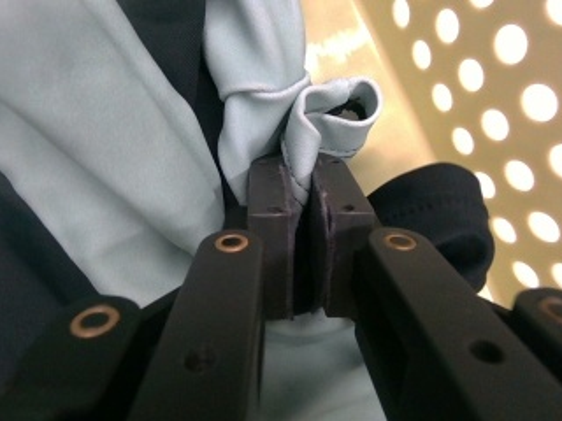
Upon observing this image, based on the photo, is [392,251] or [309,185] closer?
[392,251]

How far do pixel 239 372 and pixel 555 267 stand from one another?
0.098m

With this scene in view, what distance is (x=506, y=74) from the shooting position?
9.4 centimetres

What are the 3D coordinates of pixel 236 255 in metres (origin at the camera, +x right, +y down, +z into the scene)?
(-0.009, 0.009, 0.074)

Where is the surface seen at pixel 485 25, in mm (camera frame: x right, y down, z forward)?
(50, -46, 94)

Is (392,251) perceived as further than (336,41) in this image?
No

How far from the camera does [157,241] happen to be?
11.5 centimetres

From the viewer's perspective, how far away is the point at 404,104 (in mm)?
140

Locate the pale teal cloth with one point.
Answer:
(315, 123)

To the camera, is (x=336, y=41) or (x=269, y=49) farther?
(x=336, y=41)

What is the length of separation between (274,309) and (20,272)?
7.9 cm

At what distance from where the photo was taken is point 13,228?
0.112 meters

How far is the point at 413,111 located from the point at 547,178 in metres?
0.054

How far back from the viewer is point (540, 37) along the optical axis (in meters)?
0.083

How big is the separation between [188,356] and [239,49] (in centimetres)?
7.4

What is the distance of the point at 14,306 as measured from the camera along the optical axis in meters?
0.109

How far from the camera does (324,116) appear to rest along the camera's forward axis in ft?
0.336

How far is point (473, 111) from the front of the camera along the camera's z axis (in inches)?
4.34
